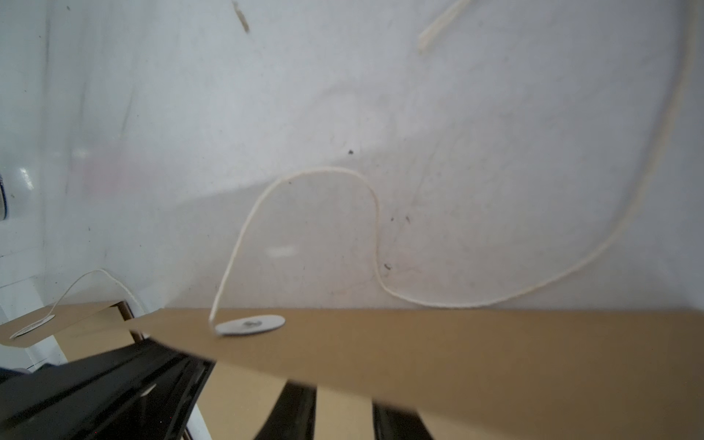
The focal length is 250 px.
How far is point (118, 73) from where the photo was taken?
12.3 cm

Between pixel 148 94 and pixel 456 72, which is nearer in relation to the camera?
pixel 456 72

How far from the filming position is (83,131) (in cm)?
15.1

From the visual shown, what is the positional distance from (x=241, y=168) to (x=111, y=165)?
0.346ft

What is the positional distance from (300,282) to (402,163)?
0.209 feet

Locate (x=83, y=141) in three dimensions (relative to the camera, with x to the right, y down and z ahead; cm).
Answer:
(-16.3, -4.6, 15.5)

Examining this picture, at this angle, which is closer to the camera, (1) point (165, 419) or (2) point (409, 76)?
(2) point (409, 76)

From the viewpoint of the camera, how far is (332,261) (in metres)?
0.10

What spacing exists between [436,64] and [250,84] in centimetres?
6.6

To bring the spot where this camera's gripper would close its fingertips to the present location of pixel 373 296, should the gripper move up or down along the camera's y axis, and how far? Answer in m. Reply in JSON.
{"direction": "up", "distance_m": 0.023}

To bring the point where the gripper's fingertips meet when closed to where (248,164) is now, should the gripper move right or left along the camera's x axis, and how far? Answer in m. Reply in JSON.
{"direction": "left", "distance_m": 0.040}

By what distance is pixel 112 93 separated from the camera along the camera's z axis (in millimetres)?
129

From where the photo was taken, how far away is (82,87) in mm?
139

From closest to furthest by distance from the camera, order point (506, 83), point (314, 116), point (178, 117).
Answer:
point (506, 83) → point (314, 116) → point (178, 117)

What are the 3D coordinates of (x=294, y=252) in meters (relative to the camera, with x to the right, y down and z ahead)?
(-0.020, 0.013, 0.105)

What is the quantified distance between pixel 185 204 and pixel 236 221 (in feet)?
0.12

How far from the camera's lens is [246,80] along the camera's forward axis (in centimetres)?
9.2

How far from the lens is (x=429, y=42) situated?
0.07 meters

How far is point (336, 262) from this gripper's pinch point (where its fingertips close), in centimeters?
3.5

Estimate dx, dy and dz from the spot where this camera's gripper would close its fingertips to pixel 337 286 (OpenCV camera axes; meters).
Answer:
(-0.003, -0.026, 0.005)

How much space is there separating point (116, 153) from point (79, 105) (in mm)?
38

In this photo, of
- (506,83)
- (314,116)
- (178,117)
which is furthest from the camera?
(178,117)

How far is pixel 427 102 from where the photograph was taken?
6.9 centimetres

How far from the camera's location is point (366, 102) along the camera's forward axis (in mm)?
76

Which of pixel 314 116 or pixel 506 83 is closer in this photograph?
pixel 506 83

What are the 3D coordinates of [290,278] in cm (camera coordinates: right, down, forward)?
(-2.3, 2.4, 10.9)

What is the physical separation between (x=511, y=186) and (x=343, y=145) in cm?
5.0
